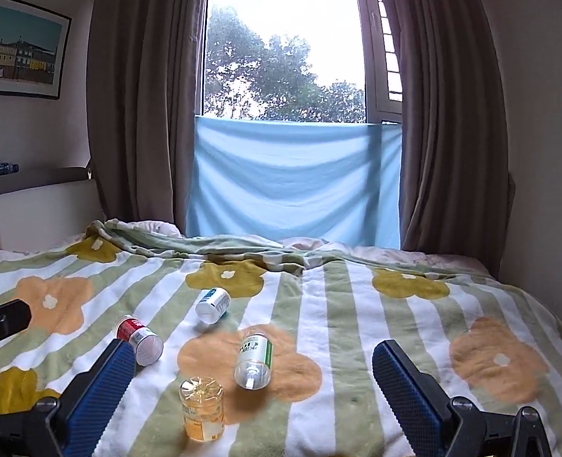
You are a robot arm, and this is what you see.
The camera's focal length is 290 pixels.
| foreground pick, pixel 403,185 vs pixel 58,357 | pixel 58,357 |
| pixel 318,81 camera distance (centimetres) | 136.6 |
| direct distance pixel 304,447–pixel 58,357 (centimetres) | 49.7 |
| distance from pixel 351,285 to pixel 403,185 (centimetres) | 73.6 |
